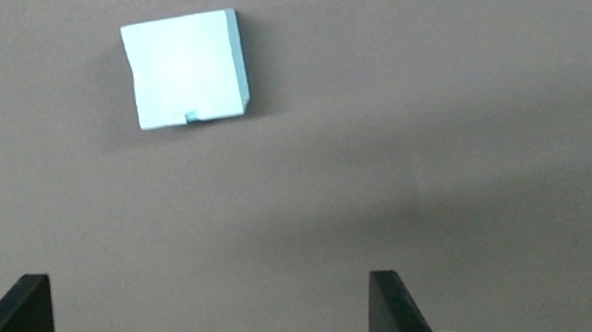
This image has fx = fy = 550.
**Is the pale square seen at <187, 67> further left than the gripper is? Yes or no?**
yes

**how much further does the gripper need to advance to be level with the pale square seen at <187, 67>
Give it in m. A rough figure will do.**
The approach depth from the fingertips to the pale square seen at <187, 67> is about 0.15m.

